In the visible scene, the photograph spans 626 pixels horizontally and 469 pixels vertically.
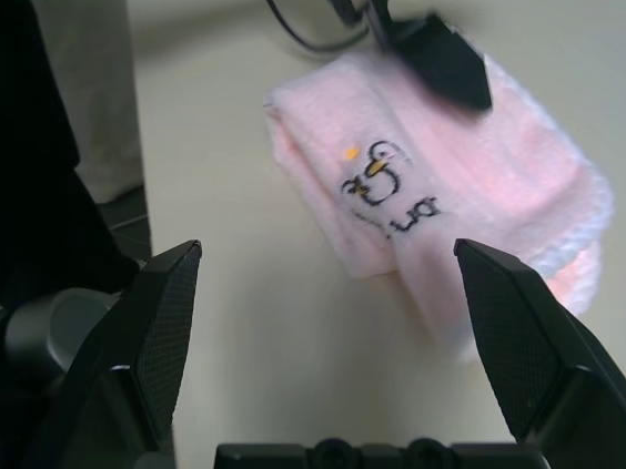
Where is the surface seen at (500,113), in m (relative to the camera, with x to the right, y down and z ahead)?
(0.108, -0.070, 0.256)

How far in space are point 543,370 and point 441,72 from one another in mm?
220

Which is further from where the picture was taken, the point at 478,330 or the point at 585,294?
the point at 585,294

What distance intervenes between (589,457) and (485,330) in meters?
0.036

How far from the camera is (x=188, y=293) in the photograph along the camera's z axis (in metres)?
0.112

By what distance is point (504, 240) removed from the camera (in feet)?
0.712

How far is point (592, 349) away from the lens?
0.081 m

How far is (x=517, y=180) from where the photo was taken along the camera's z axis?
0.237 meters

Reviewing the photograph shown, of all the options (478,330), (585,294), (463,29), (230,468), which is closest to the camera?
(230,468)

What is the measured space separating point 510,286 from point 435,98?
0.647 feet

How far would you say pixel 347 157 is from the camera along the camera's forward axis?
252 mm

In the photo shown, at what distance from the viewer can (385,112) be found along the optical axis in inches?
10.50

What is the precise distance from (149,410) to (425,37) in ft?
0.881

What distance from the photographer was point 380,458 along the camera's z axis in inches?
2.47

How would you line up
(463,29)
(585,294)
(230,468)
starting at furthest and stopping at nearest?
1. (463,29)
2. (585,294)
3. (230,468)

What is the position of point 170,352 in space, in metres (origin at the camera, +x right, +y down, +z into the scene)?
(-0.032, 0.026, 0.096)

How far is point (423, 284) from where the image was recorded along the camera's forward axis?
0.211 meters

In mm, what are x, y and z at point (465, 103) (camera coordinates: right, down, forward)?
(88, -76, 255)

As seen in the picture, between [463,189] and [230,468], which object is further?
[463,189]

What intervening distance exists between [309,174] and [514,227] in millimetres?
116

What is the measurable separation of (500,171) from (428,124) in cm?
5.0

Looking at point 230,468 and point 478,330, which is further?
point 478,330

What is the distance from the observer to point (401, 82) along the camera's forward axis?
28.2 cm
